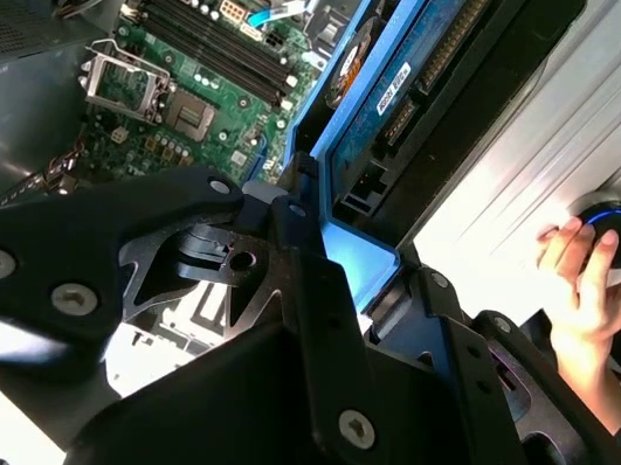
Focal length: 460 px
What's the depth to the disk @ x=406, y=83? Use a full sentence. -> The distance from the camera to the disk @ x=406, y=83 is 5.2 inches.
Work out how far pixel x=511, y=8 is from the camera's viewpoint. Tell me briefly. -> The picture puts pixel x=511, y=8 at a depth of 4.4 inches.
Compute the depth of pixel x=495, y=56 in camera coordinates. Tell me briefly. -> Pixel x=495, y=56 is at a depth of 4.6 inches.
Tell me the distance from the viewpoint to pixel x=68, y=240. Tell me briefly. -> Pixel x=68, y=240 sits 3.0 inches from the camera.
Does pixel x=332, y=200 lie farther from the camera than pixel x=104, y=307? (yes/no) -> Yes
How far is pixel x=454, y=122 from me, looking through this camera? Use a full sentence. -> Seen from the camera, pixel x=454, y=122 lies at a depth of 5.0 inches.
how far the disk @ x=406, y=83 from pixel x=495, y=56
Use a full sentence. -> The 3D distance between the disk @ x=406, y=83 and pixel x=495, y=56 comes to 1.0 inches.
